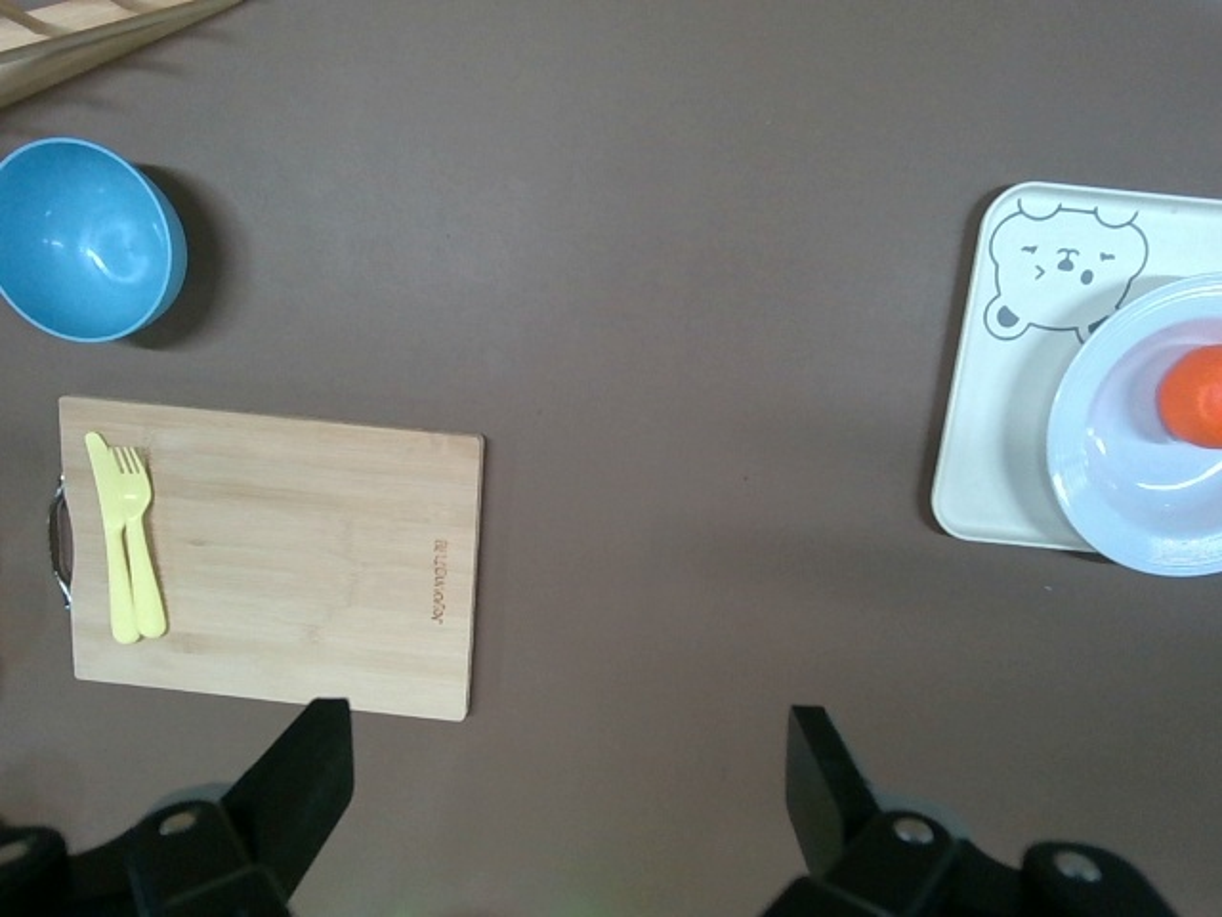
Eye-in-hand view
- the wooden cutting board measured width: 32.4 cm
- direct distance the wooden cutting board at (316, 543)–the orange at (1190, 392): 66.0 cm
- the orange depth from viewpoint: 52.5 cm
